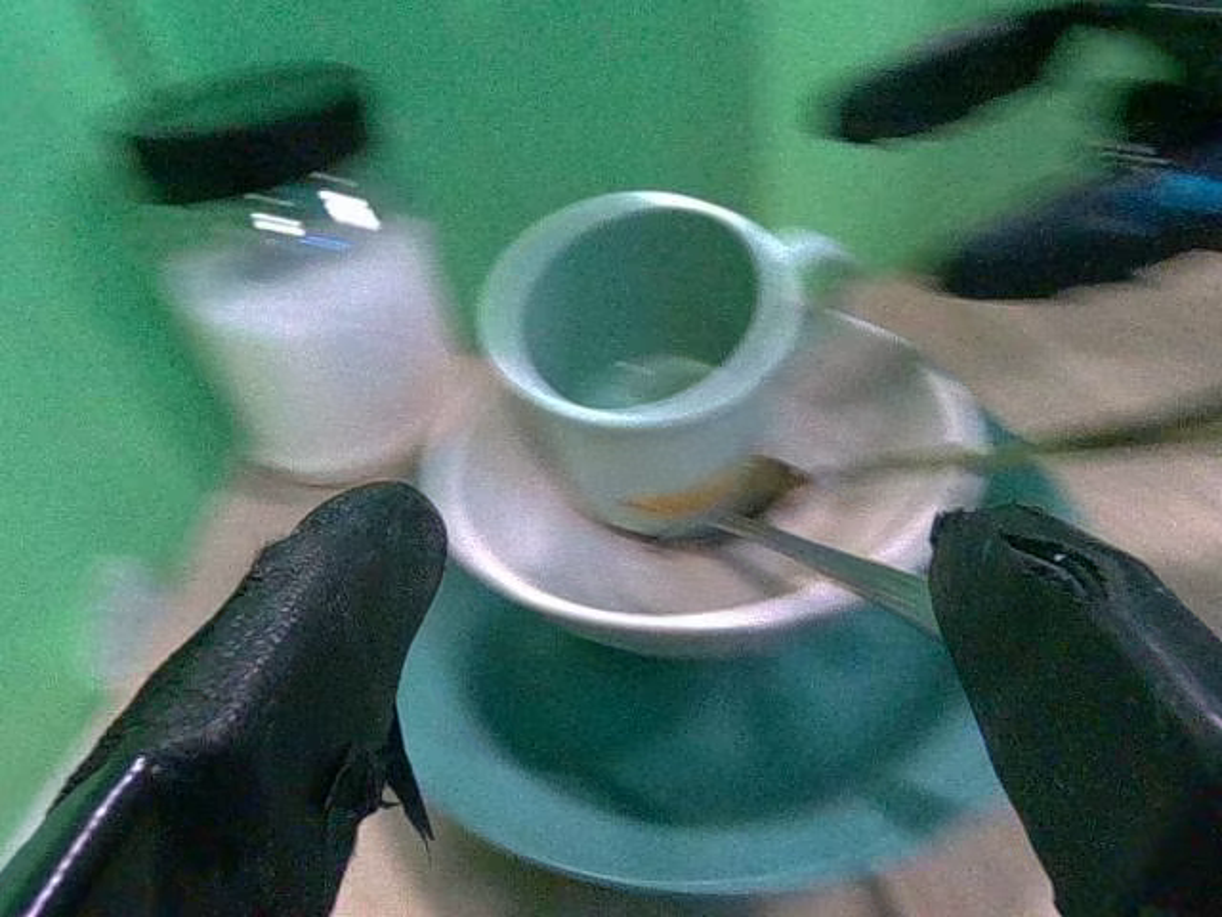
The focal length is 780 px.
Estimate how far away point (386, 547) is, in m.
0.08
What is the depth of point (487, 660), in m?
0.23
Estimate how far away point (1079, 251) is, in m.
0.15
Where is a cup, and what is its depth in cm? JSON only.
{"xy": [663, 348], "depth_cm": 25.9}
